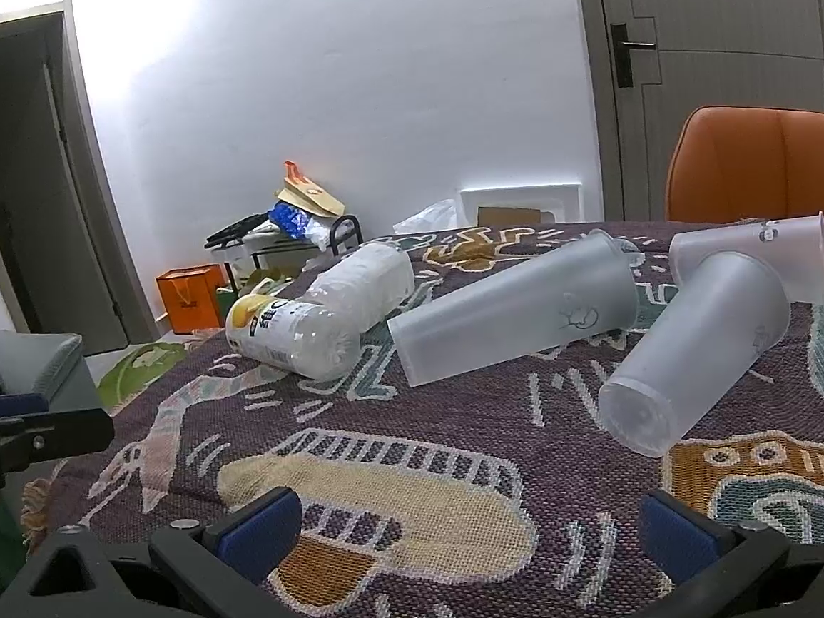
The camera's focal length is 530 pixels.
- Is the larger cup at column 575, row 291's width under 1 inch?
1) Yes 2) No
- 2
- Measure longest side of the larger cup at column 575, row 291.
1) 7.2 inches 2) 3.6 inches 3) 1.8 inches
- 1
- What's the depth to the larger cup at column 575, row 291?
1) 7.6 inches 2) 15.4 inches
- 2
